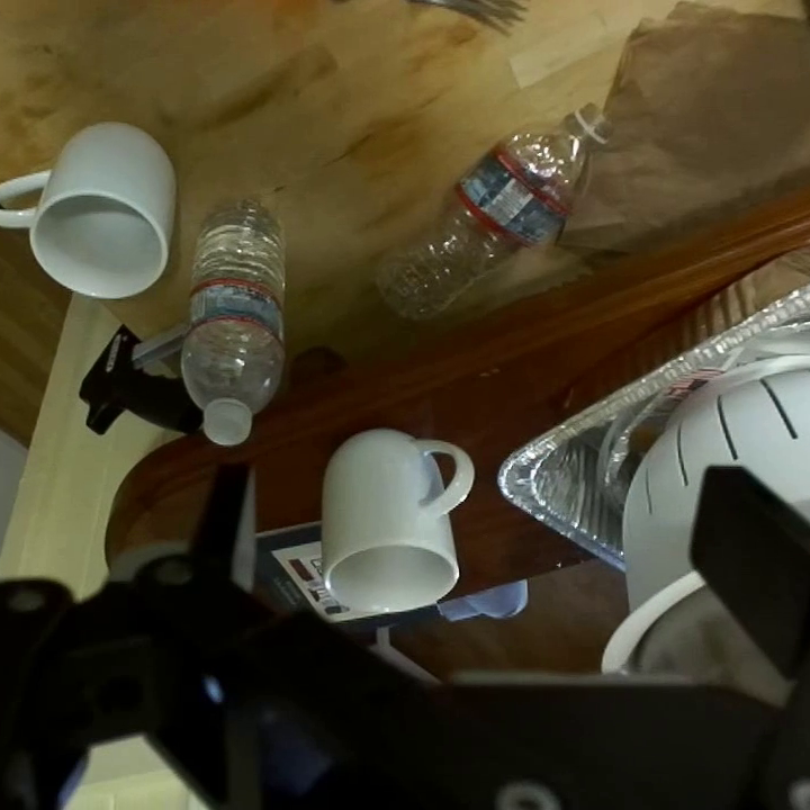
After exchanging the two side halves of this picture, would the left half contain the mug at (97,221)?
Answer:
No.
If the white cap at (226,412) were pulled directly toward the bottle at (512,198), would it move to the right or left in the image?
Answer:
Right.
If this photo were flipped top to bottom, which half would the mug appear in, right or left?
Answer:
Left.
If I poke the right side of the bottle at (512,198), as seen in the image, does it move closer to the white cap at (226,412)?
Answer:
Yes.
